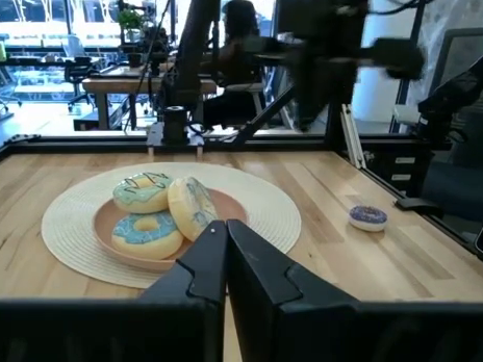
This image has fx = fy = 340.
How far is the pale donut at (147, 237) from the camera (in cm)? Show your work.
Physical span ≈ 7.6 cm
Opposite edges: (112, 240), (180, 233)
Span in pixels = √((180 − 112)² + (240 − 233)²) = 68 px
Depth = focal length × physical span ÷ span in pixels = 340 × 7.6 ÷ 68 = 38.0 cm
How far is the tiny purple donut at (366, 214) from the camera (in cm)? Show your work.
Physical span ≈ 4.6 cm
Opposite edges: (350, 212), (386, 216)
Span in pixels = √((386 − 350)² + (216 − 212)²) = 36 px
Depth = focal length × physical span ÷ span in pixels = 340 × 4.6 ÷ 36 = 43.4 cm
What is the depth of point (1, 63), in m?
3.78
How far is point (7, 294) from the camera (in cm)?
33.3
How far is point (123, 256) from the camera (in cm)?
34.9
